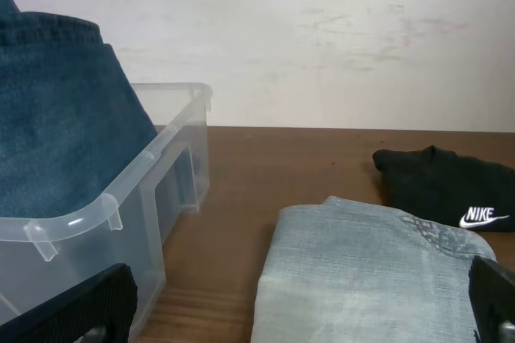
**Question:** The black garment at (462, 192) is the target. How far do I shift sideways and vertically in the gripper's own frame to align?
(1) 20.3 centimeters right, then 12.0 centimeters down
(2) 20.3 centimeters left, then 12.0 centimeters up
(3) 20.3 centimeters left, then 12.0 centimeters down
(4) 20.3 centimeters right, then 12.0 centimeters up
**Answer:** 1

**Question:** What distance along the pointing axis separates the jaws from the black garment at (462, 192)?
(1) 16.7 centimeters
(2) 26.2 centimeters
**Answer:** 2

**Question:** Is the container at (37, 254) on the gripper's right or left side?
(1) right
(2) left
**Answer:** 2

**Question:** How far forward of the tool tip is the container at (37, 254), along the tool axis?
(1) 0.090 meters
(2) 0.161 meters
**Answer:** 1

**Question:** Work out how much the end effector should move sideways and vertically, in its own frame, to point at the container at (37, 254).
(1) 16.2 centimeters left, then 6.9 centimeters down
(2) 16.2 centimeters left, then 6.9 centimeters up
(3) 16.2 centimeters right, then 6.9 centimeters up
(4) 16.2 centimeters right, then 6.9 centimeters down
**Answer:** 1

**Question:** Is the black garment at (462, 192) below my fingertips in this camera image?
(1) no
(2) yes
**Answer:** 1

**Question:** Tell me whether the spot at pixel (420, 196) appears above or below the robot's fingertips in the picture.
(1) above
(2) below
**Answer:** 1

